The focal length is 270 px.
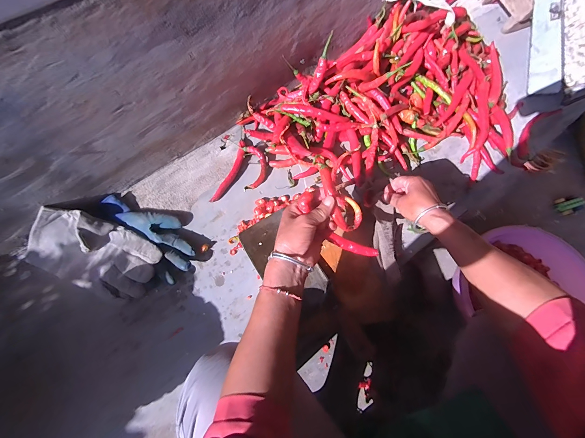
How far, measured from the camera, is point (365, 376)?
27.59 inches

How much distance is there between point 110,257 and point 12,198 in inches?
6.48

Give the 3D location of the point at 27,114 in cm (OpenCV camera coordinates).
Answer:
(-34.0, -13.5, 34.6)

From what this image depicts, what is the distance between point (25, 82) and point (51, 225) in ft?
0.862

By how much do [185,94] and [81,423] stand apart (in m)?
0.587

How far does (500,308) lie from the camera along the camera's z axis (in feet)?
1.089

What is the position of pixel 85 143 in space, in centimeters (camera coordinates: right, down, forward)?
(-32.8, -11.9, 42.8)

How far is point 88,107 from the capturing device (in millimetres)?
388

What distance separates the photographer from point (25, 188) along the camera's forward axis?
1.396ft

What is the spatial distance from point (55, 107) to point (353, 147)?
505 millimetres

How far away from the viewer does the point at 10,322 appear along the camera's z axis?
50.2cm

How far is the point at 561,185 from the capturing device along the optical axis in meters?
0.881

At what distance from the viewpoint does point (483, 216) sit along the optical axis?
839 millimetres

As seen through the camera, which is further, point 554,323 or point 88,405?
point 88,405

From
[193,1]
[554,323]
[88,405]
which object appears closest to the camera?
[554,323]

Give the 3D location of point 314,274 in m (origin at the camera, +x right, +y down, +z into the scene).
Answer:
(0.040, 0.100, 0.488)

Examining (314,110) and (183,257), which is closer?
(183,257)

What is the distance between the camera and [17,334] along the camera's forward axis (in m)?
0.493

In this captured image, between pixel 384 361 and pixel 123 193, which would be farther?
pixel 384 361

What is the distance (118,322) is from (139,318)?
0.035 metres

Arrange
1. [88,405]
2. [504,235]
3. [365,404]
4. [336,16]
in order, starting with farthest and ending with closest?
[504,235] → [365,404] → [336,16] → [88,405]

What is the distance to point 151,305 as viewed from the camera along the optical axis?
49.1 cm

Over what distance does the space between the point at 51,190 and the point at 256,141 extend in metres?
0.377
